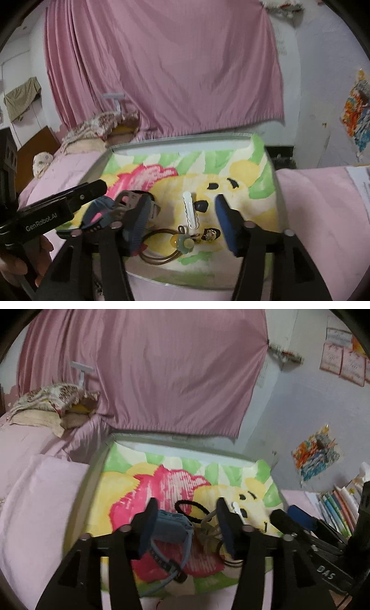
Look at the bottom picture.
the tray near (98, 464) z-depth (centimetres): 20
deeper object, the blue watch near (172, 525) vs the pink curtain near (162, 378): pink curtain
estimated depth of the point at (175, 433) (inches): 48
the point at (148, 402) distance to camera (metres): 1.01
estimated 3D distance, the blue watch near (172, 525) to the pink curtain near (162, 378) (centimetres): 105
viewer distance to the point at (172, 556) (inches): 6
